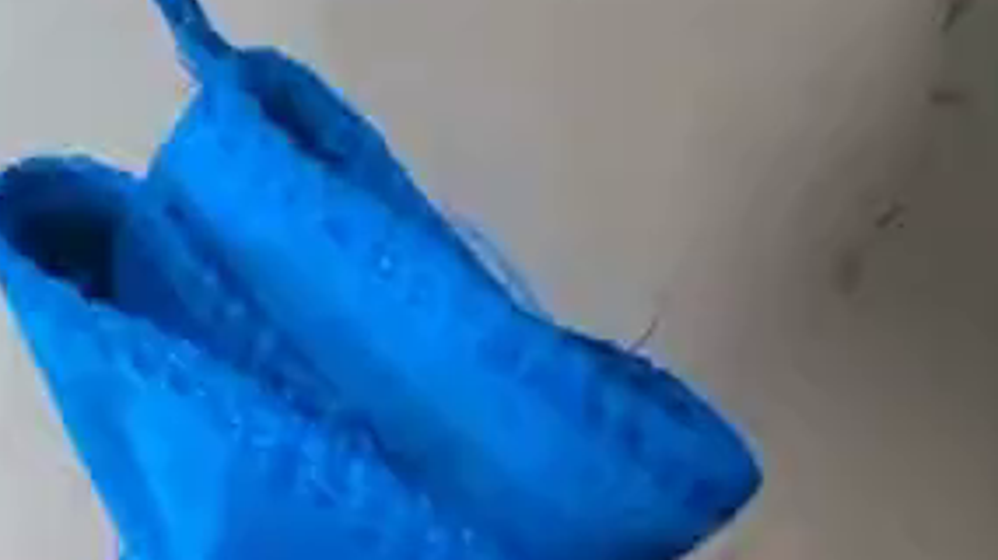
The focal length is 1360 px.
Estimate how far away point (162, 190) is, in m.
0.127
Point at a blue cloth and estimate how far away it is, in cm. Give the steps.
Location: (400, 495)
Endpoints: (55, 393), (740, 441)
Size in the image = sqrt((740 - 55)**2 + (441 - 393)**2) = 687 px
True size ~ 6.2 cm
Depth = focal length * true size / size in the image = 1360 * 6.2 / 687 = 12.3 cm
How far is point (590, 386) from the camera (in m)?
0.118
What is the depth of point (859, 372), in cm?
30.3
